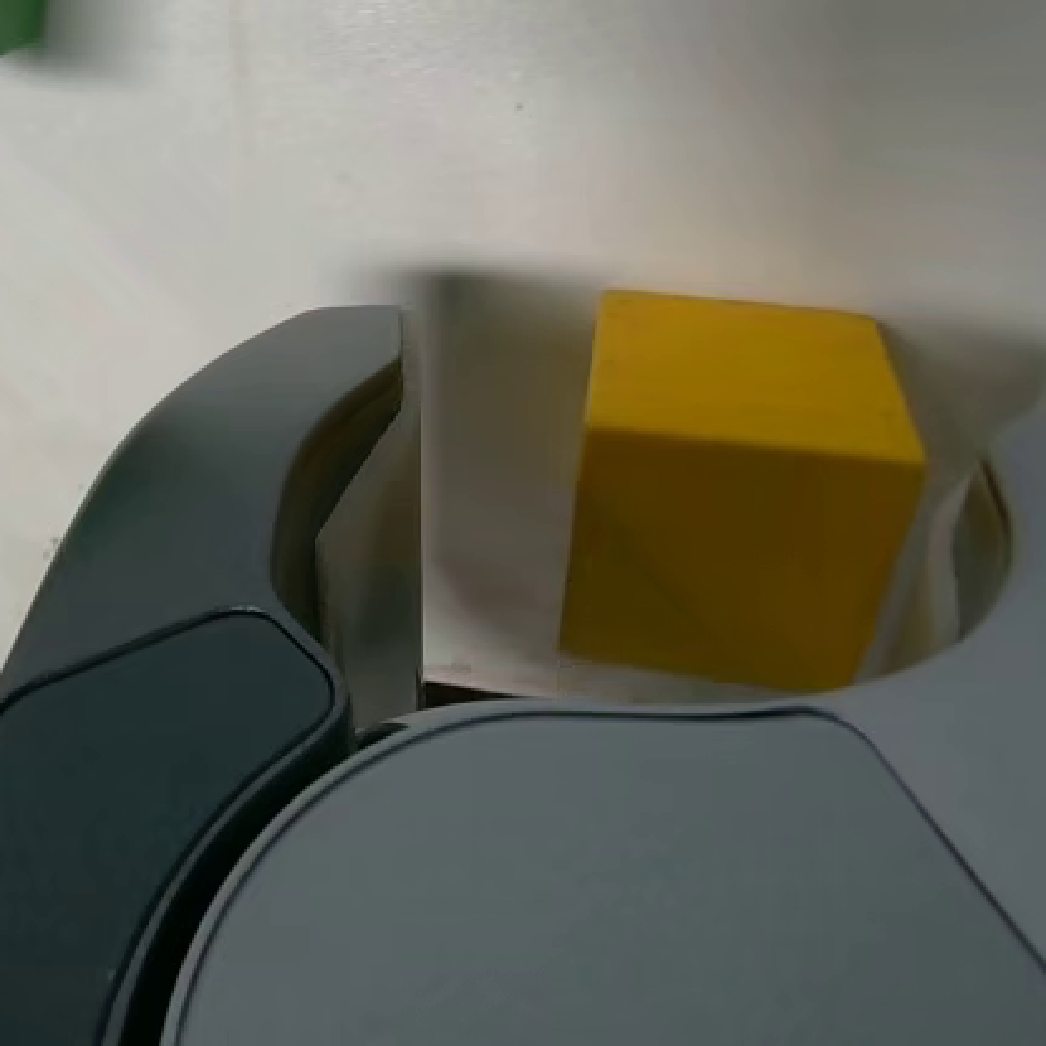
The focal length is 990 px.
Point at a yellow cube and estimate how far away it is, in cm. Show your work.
Location: (752, 452)
Edge pixels: (581, 474), (914, 512)
Size in pixels = sqrt((914 - 581)^2 + (512 - 474)^2) = 335 px
True size ≈ 3.7 cm
Depth = focal length * true size / size in pixels = 990 * 3.7 / 335 = 10.9 cm
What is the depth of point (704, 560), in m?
0.116
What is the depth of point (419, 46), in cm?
13.8
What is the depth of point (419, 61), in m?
0.139
